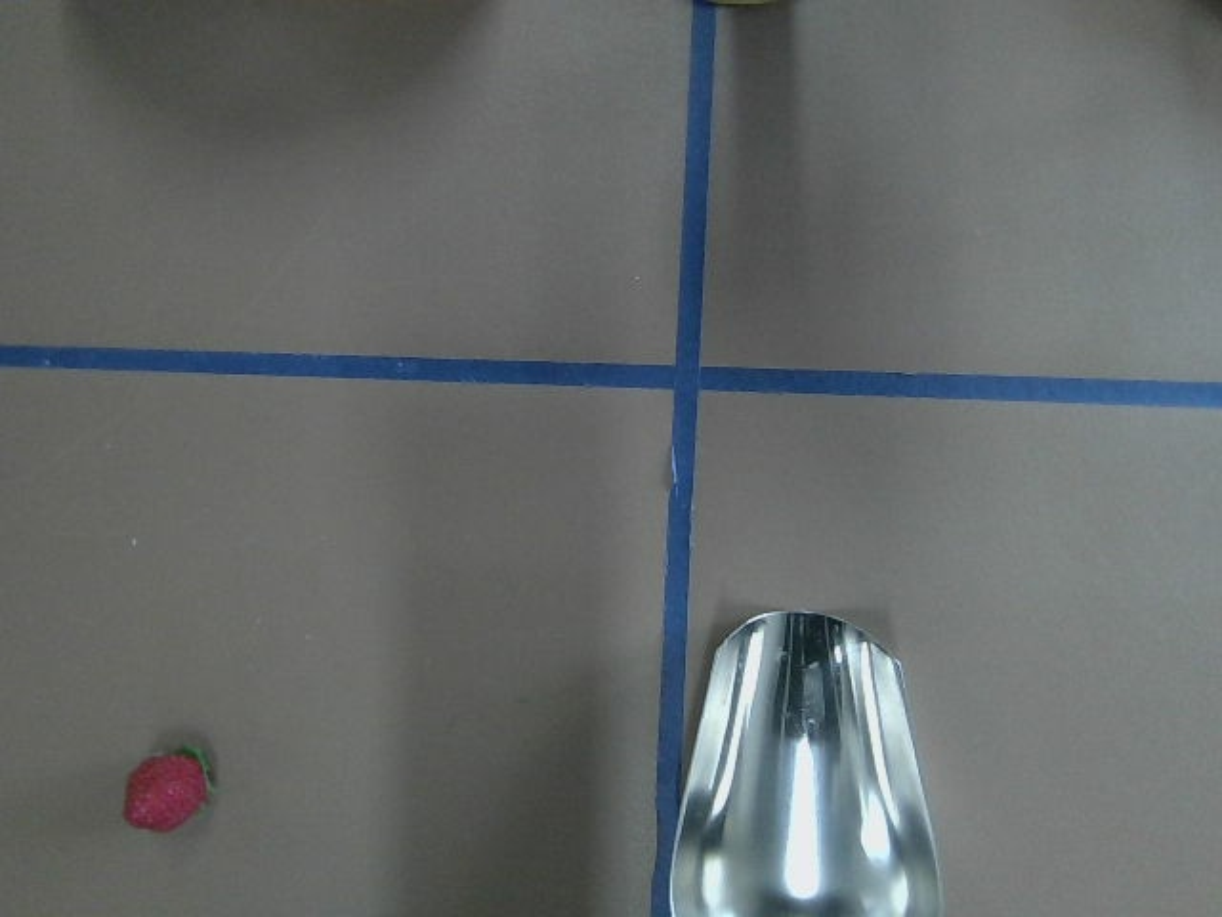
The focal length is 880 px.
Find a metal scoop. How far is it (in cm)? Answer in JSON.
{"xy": [804, 820], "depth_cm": 33.5}
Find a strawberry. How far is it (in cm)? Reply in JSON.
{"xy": [172, 784], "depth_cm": 36.1}
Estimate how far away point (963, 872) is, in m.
0.352
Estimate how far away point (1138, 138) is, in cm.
35.1
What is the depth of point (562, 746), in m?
0.369
